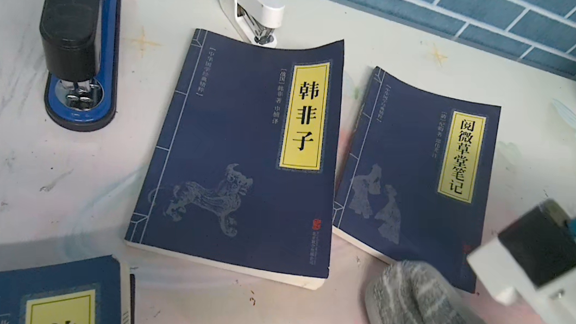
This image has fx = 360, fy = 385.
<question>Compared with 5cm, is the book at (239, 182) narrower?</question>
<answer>Nope.</answer>
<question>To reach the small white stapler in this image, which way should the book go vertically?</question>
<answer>Up.</answer>
